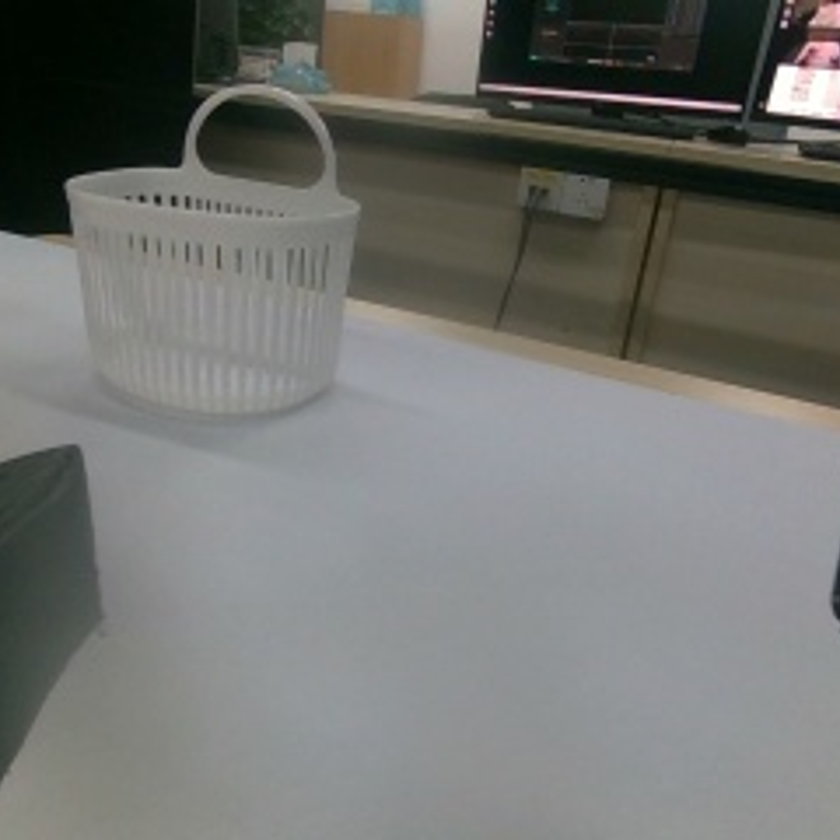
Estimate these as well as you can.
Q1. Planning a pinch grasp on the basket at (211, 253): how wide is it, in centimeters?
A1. 12.5

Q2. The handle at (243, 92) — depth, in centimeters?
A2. 37.2

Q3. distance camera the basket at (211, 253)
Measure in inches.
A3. 12.4

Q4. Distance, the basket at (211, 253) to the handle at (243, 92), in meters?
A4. 0.109

